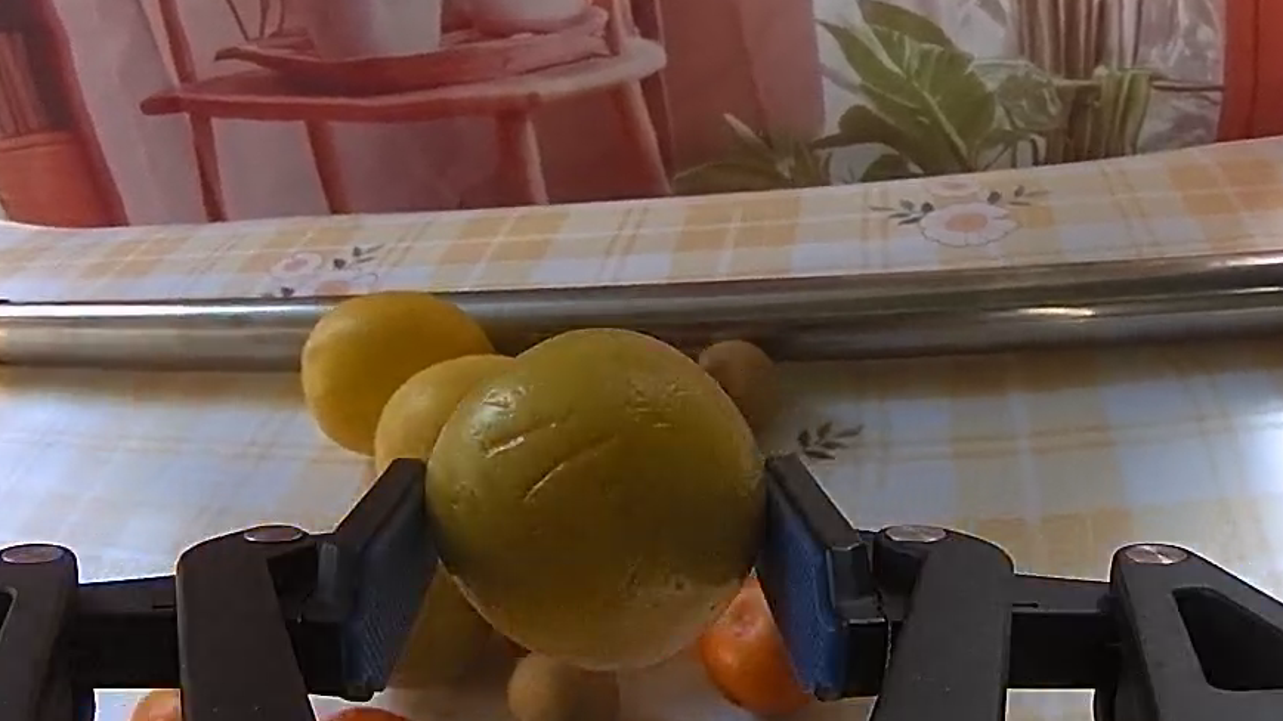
If the picture were reflected across its vertical centre line, is the small yellow round fruit @ x=362, y=343 then to the left or right of the metal tube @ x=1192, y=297? Answer: right
If I add a logo on one half, which half keeps it off the metal tube, left or right? Answer: left
Suppose a robot labels objects in order along a horizontal pass, and the lemon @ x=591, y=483 gets an earlier label than the small yellow round fruit @ x=362, y=343. Did it start at the right or left? Answer: right
Sorting by position in the frame with the highest in the image listed first, which of the lemon or the brown fruit @ x=559, y=704 comes first? Answer: the lemon
